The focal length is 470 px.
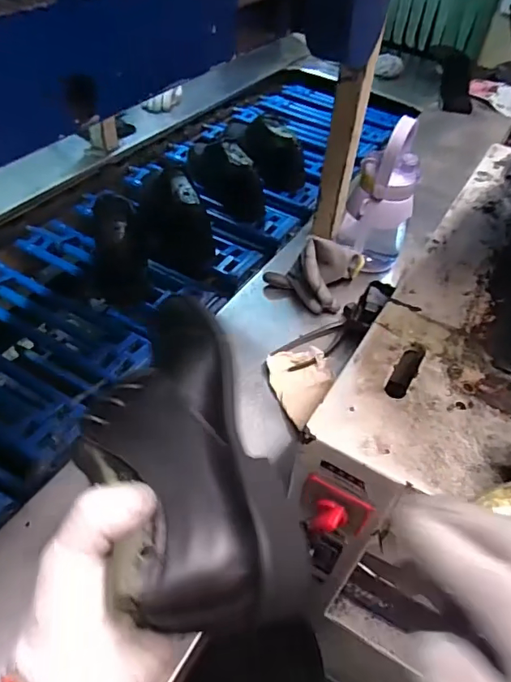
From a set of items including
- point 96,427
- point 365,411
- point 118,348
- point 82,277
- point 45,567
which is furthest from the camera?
point 82,277

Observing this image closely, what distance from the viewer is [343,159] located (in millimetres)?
769

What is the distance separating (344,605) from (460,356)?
0.40 m

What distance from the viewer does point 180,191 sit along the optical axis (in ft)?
2.67

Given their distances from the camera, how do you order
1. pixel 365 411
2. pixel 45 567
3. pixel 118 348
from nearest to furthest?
1. pixel 45 567
2. pixel 365 411
3. pixel 118 348

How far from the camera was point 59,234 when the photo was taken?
0.89 meters

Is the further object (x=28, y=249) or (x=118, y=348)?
(x=28, y=249)

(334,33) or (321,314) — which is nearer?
(334,33)

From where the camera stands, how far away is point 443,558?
20.0cm

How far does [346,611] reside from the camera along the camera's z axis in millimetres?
630

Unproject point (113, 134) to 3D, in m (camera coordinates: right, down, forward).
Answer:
(-0.296, -0.428, 1.026)

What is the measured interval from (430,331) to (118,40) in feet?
1.22

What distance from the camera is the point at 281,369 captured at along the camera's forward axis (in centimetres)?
63.5

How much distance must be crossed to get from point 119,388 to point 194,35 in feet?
0.99

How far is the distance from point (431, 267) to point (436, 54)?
162.0cm

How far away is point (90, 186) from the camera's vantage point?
1.01 metres

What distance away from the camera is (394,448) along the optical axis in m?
0.39

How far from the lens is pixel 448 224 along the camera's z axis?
64.8cm

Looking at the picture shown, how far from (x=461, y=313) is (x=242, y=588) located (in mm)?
394

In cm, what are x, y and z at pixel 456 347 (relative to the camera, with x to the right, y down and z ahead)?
(20.4, 0.7, 47.7)

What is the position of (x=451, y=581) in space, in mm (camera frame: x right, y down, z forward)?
(85, 104, 197)

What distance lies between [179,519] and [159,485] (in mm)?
24

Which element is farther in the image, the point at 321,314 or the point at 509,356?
the point at 321,314
